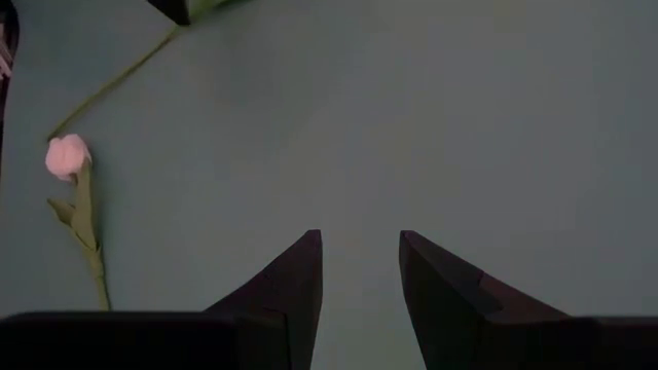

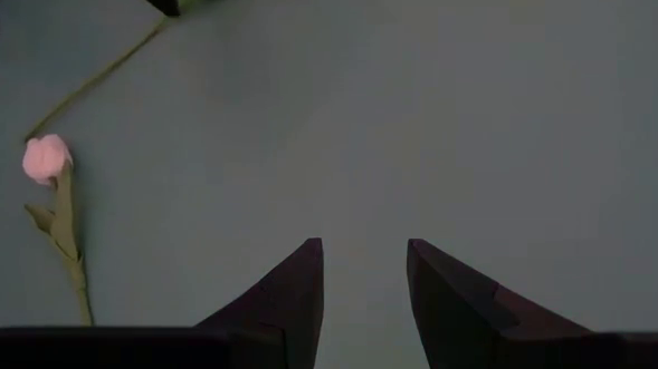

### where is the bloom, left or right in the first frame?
Left.

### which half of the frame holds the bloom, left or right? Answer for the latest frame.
Left.

